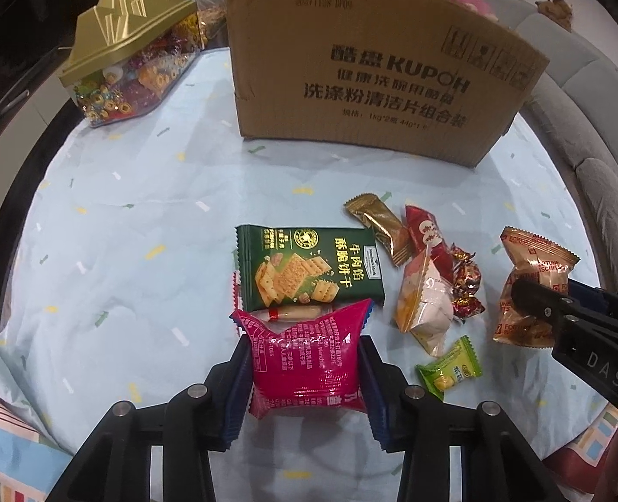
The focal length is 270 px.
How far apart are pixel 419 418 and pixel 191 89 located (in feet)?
1.189

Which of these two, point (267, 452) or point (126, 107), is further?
point (126, 107)

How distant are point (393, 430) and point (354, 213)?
14.8 cm

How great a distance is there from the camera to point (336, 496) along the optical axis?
10.7 cm

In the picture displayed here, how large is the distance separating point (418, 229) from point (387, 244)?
24 mm

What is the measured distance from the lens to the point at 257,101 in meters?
0.179

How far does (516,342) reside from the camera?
0.123 m

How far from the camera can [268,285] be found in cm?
14.2

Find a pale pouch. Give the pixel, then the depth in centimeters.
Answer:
[423, 309], 12.2 centimeters

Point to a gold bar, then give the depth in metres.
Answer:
(380, 233), 0.178 metres

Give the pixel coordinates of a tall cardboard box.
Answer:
(374, 80)

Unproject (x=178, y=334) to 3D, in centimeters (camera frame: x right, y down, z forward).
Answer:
(-8.1, 5.0, 14.5)

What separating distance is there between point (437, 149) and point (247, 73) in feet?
0.570

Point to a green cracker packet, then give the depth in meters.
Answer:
[309,266], 0.150 meters

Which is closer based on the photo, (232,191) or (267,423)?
(267,423)

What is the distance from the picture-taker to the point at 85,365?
127 mm

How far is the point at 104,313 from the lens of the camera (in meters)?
0.145

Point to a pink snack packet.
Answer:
(304, 339)

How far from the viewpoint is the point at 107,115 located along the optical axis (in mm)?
222

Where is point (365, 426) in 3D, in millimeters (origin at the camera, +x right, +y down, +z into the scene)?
(34, 102, 129)

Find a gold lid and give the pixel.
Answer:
[125,29]

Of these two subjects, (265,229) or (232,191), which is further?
(232,191)

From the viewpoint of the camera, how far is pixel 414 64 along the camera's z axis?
0.456 ft
